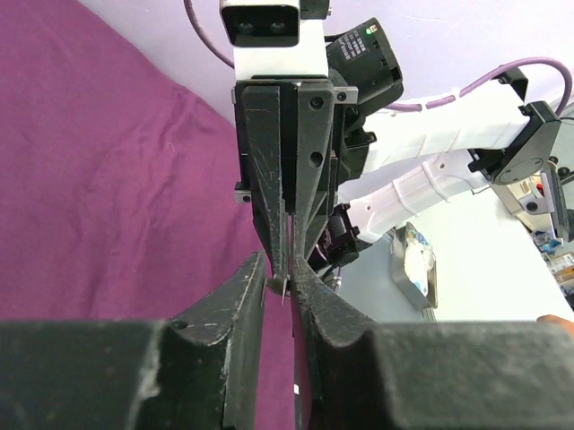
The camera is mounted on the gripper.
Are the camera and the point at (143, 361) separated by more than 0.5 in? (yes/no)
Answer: Yes.
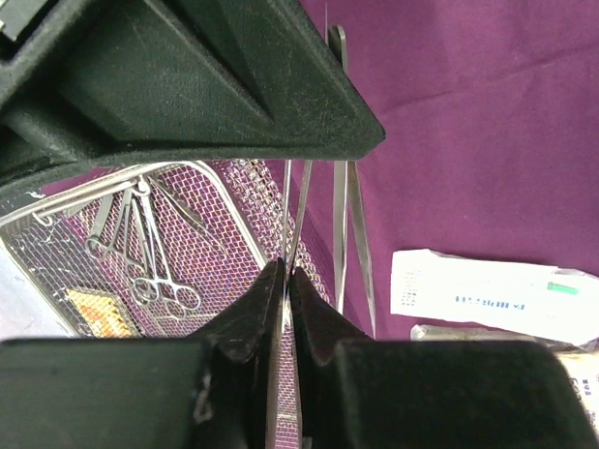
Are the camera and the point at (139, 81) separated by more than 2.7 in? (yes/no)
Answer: Yes.
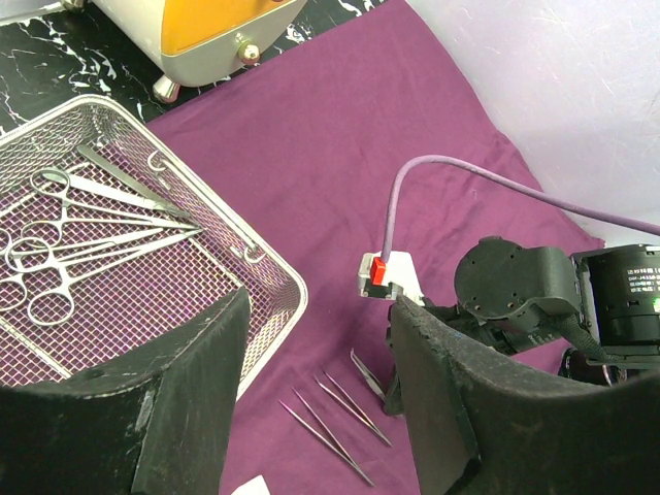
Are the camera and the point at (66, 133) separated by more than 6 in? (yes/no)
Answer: Yes.
